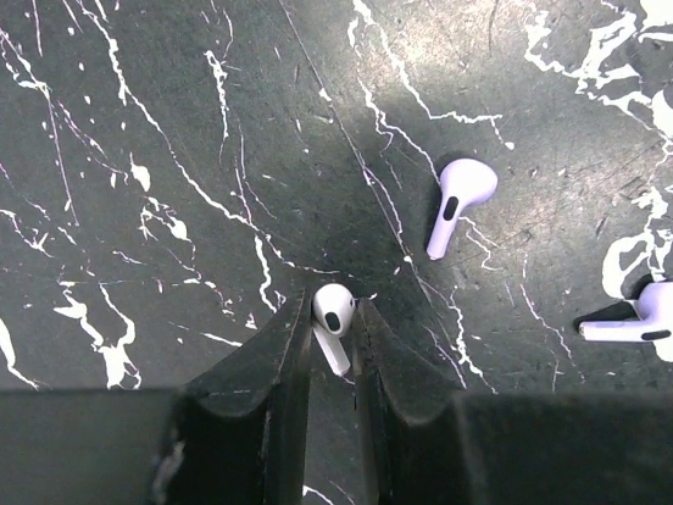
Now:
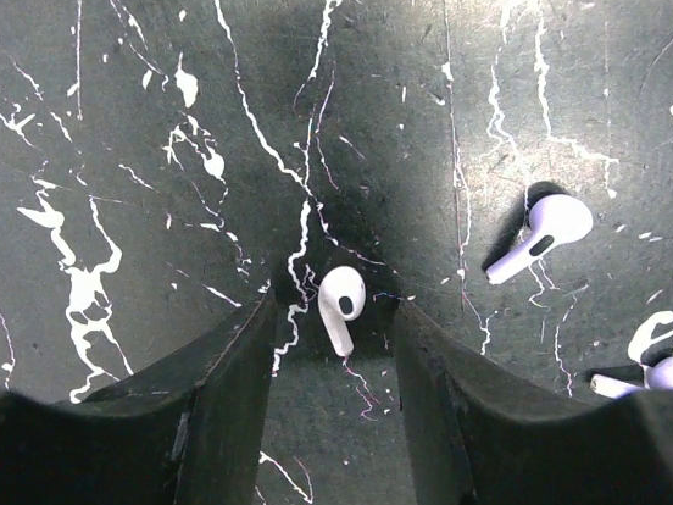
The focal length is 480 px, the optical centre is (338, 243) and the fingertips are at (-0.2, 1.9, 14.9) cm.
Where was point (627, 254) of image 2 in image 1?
[553, 194]
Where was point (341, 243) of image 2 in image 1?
[297, 263]
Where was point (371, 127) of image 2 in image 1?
[284, 159]
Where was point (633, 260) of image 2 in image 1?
[562, 198]
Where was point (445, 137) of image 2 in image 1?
[344, 147]
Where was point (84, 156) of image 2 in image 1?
[88, 253]
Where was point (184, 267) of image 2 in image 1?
[183, 322]
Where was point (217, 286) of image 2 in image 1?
[212, 330]
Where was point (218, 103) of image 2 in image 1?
[167, 180]
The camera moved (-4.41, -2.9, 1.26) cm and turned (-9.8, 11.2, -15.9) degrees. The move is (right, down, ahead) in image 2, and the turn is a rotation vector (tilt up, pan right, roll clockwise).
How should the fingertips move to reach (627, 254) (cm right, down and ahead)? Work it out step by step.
Match in image 1: (553, 194)
Lens distortion: small
With the camera's turn undone = (553, 194) rotated by (9.8, -11.2, 15.9) degrees = (468, 162)
Shift in x = 468 - 627 = -159 px
Pixels from centre = 468 - 338 = 130 px
Depth = (focal length × move right - pixels from centre × move ahead) / shift = (480 × (-4.41) - 130 × 1.26) / (-159) = (-2116.8 - 163.8) / (-159) = -2280.6 / (-159) = 14.3 cm
Right of the camera = (x - centre x) × depth / focal length = (627 - 338) × 14.3 / 480 = 8.6 cm
Down from the camera = (y - centre y) × depth / focal length = (254 - 243) × 14.3 / 480 = 0.3 cm
From the fingertips = (right, down, depth) - fingertips = (8.6, 0.3, 14.3) - (-0.2, 1.9, 14.9) = (8.8, -1.6, -0.6) cm
Between the fingers? no
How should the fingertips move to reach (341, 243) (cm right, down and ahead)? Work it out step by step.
Match in image 1: (297, 263)
Lens distortion: small
With the camera's turn undone = (297, 263) rotated by (9.8, -11.2, 15.9) degrees = (207, 154)
Shift in x = 207 - 341 = -134 px
Pixels from centre = 207 - 338 = -131 px
Depth = (focal length × move right - pixels from centre × move ahead) / shift = (480 × (-4.41) - (-131) × 1.26) / (-134) = (-2116.8 - (-165.06)) / (-134) = -1951.74 / (-134) = 14.6 cm
Right of the camera = (x - centre x) × depth / focal length = (341 - 338) × 14.6 / 480 = 0.1 cm
Down from the camera = (y - centre y) × depth / focal length = (243 - 243) × 14.6 / 480 = 0.0 cm
From the fingertips = (right, down, depth) - fingertips = (0.1, 0.0, 14.6) - (-0.2, 1.9, 14.9) = (0.3, -1.9, -0.3) cm
Between the fingers? maybe
